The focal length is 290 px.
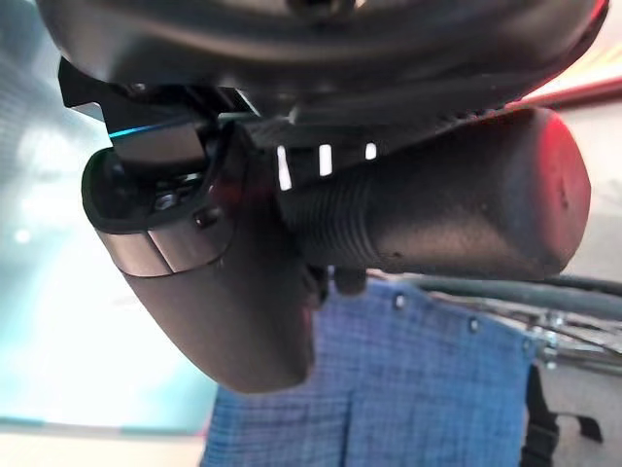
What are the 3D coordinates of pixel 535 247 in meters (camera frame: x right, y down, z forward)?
(0.041, 0.001, 0.054)

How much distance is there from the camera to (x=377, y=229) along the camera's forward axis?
2.64 inches

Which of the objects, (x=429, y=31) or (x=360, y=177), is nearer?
(x=429, y=31)

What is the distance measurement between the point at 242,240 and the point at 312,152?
0.157 feet

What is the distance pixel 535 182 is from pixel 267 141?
59 millimetres

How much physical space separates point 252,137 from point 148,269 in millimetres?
38

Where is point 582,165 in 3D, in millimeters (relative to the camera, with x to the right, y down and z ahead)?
(56, -16, 61)

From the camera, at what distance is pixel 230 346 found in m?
0.080

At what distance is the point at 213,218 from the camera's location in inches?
2.32

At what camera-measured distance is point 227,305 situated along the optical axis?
71 mm

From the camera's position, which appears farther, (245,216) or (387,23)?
(245,216)

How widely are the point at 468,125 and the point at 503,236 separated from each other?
23mm

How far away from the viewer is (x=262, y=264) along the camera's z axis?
0.072m

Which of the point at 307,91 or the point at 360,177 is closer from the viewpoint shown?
the point at 307,91

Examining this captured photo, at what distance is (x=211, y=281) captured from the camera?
2.59 inches

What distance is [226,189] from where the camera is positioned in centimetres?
6.0

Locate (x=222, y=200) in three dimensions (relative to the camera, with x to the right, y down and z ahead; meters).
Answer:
(-0.018, -0.009, 0.059)

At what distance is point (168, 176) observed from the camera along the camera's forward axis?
61 mm

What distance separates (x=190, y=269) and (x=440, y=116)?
0.061 metres

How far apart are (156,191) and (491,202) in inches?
2.58

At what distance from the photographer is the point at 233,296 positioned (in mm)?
70
